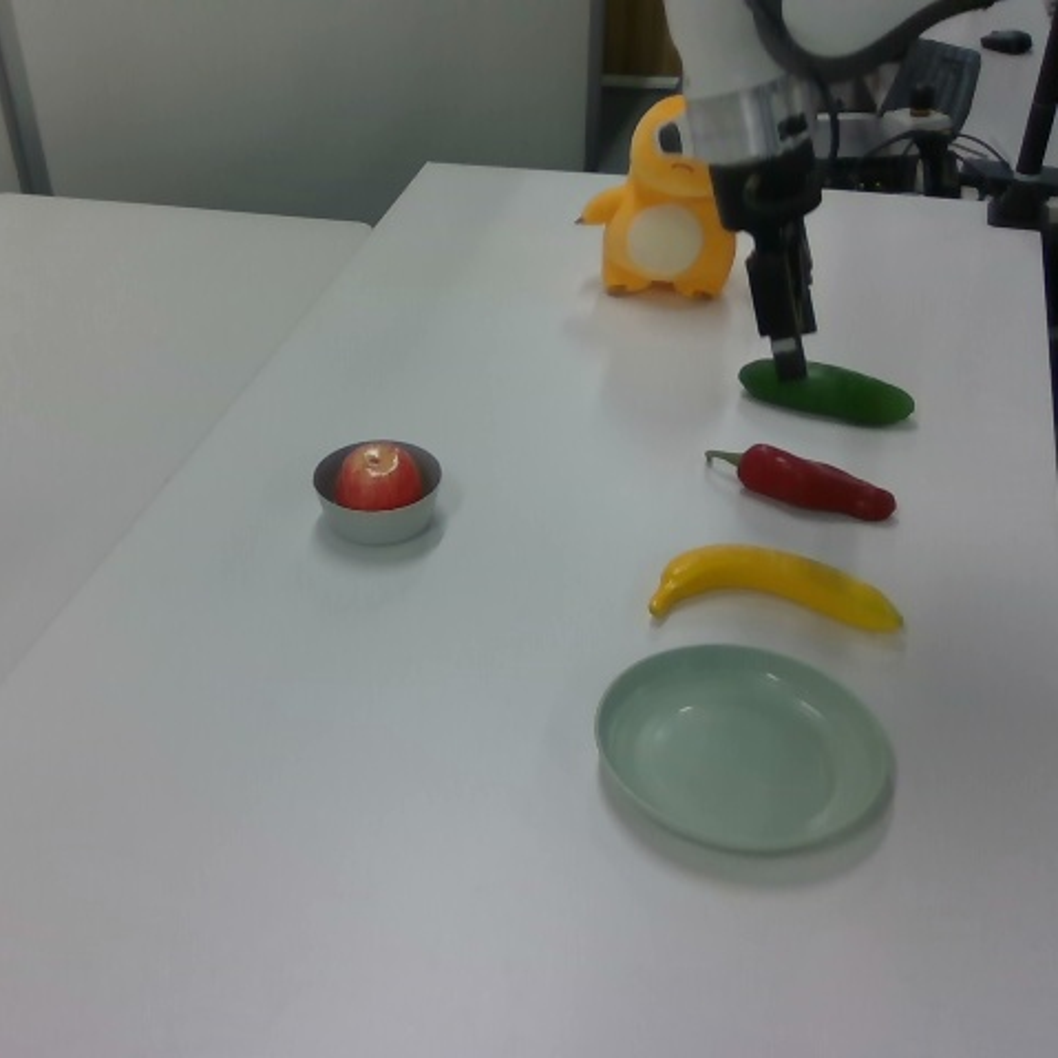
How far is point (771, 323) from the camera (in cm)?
98.6
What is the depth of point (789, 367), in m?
1.01
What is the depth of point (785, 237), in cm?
99.8
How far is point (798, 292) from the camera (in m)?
1.00
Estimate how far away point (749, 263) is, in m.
0.98
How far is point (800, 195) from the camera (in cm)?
97.9
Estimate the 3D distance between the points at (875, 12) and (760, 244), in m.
0.21
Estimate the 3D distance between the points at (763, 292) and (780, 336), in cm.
4.2
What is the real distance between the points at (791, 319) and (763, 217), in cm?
7.8
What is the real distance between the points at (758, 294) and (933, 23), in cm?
22.1
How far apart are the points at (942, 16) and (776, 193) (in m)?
0.18
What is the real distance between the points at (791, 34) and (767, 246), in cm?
19.1
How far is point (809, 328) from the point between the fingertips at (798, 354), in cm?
4.4
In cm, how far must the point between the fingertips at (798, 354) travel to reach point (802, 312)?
4.7
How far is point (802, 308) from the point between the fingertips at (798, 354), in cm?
4.9
